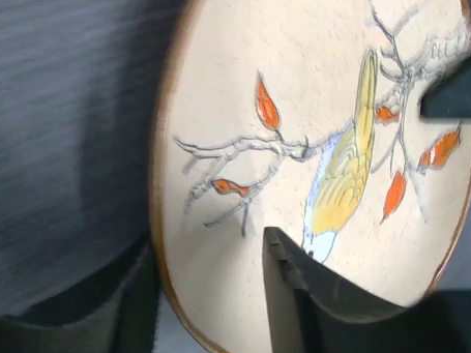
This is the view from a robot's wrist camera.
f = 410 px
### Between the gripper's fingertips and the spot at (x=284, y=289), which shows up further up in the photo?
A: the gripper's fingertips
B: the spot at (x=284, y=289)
A

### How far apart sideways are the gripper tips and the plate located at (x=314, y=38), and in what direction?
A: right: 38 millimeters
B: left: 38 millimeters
A

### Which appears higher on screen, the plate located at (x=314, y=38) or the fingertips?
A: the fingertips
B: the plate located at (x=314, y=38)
B

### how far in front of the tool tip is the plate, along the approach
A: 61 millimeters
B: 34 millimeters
A

